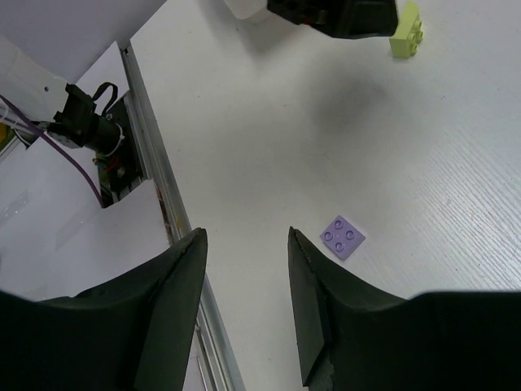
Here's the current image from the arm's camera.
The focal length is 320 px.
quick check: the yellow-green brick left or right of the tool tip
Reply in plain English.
The side of the gripper that the yellow-green brick is on is the right.
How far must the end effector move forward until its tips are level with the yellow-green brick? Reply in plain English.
For the fingertips to be even with the yellow-green brick, the arm must advance 0.266 metres.
